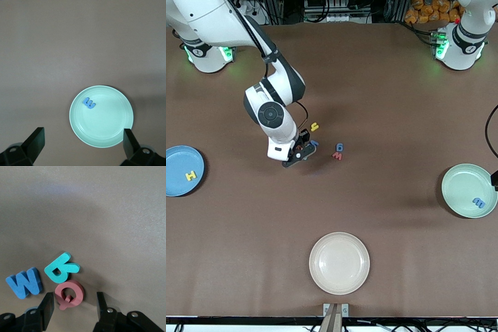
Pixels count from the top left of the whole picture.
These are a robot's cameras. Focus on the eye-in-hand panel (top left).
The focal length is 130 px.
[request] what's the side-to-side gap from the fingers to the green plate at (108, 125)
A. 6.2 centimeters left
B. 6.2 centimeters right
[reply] B
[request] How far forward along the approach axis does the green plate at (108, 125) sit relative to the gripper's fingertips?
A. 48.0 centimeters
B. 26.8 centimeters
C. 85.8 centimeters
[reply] B
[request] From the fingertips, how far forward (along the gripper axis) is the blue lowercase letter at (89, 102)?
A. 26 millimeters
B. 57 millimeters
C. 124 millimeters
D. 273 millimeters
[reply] D
